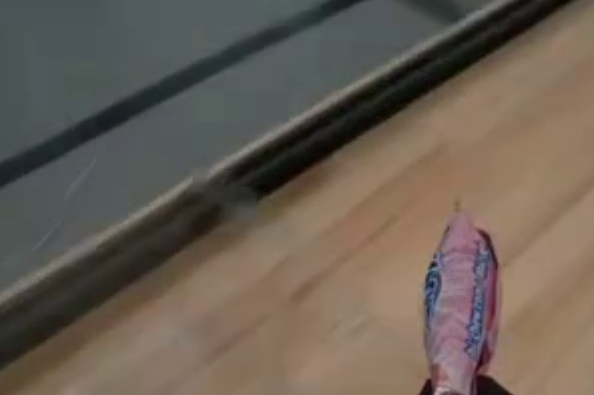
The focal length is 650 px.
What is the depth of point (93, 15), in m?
1.82
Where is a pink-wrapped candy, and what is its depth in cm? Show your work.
Pixel: (462, 277)
Opposite edges: (424, 316), (498, 316)
Apparent size = 498 - 424 = 74 px
Actual size: about 1.3 cm
Depth = focal length * actual size / apparent size = 650 * 1.3 / 74 = 11.4 cm
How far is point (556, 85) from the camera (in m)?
0.47
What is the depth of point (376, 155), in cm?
41.9
